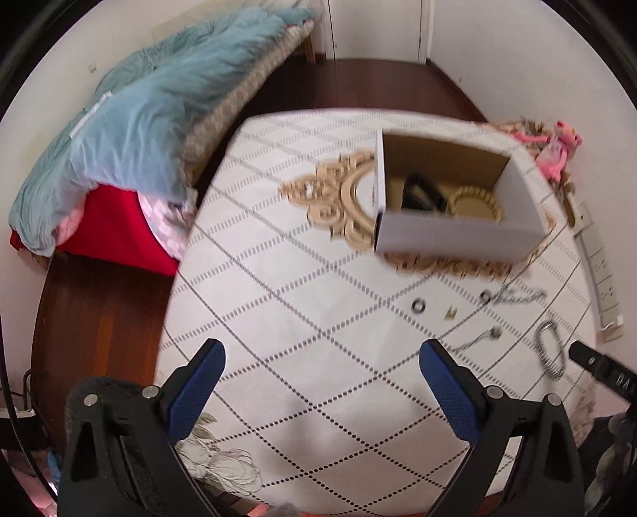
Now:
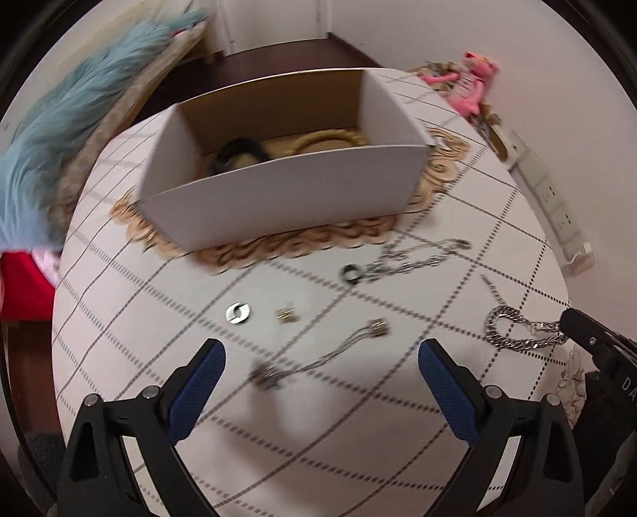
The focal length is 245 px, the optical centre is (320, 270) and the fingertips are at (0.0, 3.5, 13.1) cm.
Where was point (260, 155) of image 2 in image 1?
[435, 195]
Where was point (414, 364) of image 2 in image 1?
[507, 361]
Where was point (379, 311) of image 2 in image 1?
[496, 323]
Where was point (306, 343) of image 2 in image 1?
[456, 334]
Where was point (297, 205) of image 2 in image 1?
[472, 245]
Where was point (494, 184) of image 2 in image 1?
[567, 255]
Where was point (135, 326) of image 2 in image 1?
[317, 297]
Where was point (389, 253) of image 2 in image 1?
[505, 289]
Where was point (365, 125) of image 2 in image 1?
[500, 194]
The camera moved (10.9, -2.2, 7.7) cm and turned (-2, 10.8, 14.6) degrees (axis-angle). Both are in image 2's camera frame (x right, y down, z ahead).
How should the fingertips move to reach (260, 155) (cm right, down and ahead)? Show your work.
In image 1: (435, 195)
Lens distortion: too large to triangulate
Estimated depth ≈ 19.2 cm
Right of the camera ≈ -5.3 cm
Down from the camera ≈ -10.0 cm
From the fingertips = (right, down, depth) − fingertips = (-5.3, -10.0, 19.2) − (0.0, 3.5, 13.1) = (-5.3, -13.5, 6.1) cm
Between the fingers? no
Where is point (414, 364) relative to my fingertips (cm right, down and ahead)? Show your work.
In image 1: (507, 361)
Lens distortion: too large to triangulate
Estimated depth ≈ 14.0 cm
Right of the camera ≈ 6.0 cm
Down from the camera ≈ 6.0 cm
From the fingertips = (right, down, depth) − fingertips = (6.0, 6.0, 14.0) − (0.0, 3.5, 13.1) = (6.0, 2.5, 0.9) cm
Between the fingers? no
